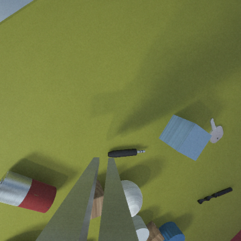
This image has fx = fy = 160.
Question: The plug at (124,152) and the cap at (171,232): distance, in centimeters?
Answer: 19.1 centimeters.

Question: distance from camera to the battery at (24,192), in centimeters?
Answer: 14.3 centimeters.

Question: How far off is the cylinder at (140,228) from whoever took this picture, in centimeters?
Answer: 22.5 centimeters.

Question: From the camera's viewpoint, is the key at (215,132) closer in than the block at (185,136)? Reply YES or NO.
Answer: NO.

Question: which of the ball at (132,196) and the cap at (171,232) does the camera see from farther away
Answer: The cap.

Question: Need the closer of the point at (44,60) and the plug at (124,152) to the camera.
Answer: The point at (44,60).

